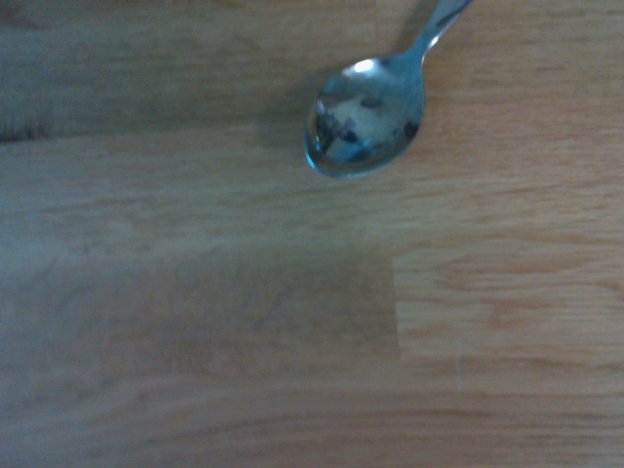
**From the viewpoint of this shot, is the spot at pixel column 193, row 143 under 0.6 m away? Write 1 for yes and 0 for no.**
1

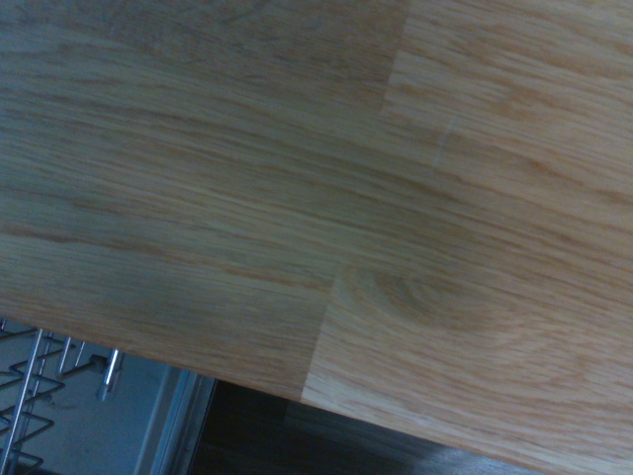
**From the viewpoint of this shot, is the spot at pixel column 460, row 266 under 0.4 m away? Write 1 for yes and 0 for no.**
1

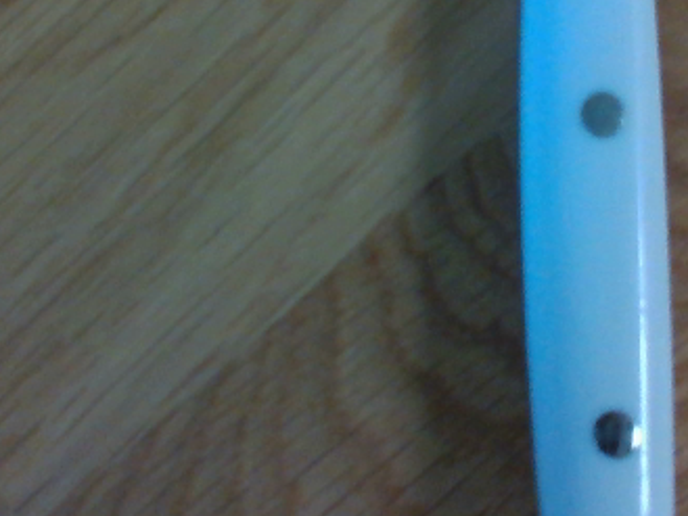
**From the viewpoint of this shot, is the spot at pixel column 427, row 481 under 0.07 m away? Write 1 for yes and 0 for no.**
0

